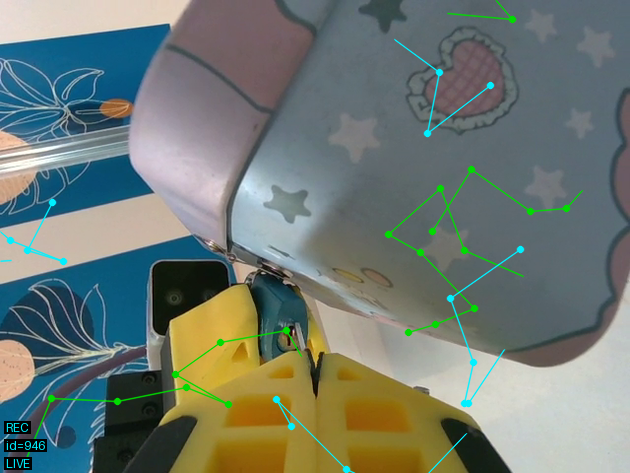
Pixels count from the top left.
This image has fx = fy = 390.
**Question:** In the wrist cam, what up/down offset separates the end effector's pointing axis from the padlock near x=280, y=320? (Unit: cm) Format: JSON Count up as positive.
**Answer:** {"up_cm": 0.1}

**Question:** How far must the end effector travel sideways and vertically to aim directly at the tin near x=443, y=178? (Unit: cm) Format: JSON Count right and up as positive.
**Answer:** {"right_cm": 2.0, "up_cm": 5.3}

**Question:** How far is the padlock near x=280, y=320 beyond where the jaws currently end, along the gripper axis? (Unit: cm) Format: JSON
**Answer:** {"estimate_cm": 1.9}

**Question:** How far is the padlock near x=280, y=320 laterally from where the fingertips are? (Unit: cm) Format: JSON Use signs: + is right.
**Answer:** {"right_cm": -1.1}

